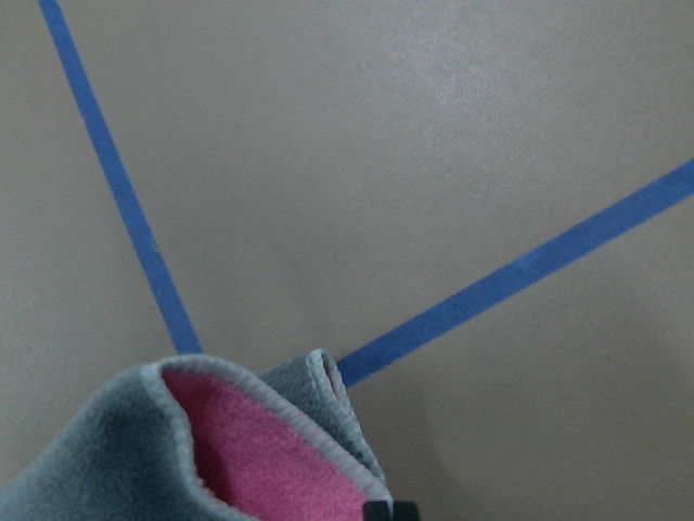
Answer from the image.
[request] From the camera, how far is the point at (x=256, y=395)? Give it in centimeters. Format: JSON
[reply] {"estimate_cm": 16}
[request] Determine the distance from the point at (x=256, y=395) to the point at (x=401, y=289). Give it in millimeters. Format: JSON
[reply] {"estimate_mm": 63}
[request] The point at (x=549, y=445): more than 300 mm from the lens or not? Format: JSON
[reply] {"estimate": false}
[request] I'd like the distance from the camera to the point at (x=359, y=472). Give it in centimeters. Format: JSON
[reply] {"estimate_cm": 15}
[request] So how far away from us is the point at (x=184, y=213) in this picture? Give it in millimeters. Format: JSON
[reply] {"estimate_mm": 212}
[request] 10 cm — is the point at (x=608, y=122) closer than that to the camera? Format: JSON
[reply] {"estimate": false}
